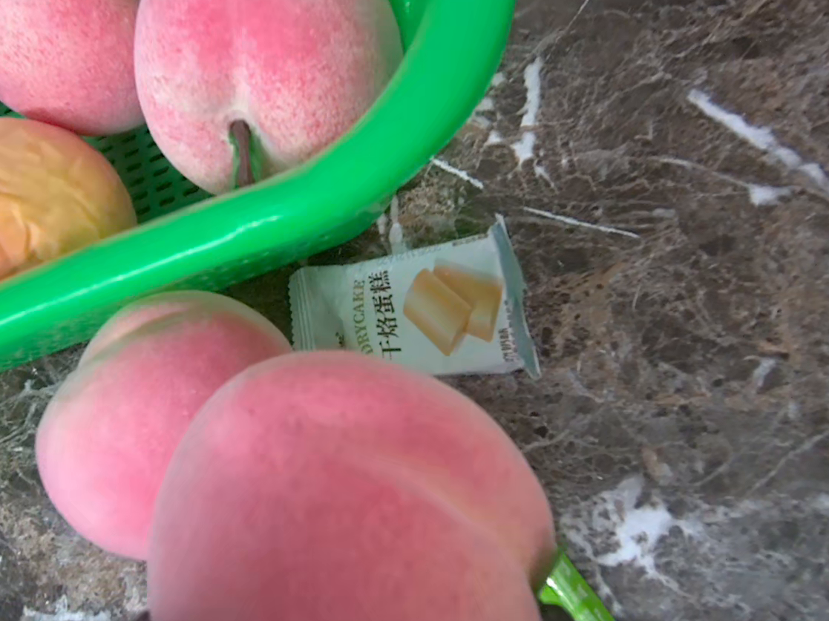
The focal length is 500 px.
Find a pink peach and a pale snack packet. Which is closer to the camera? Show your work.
Pink peach: at (352, 569), depth ≈ 6.7 cm
Pale snack packet: at (412, 309), depth ≈ 17.4 cm
Depths: 6.7 < 17.4
Closer: pink peach
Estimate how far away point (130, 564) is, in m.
0.202
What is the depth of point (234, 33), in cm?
12.9
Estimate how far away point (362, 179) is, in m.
0.096
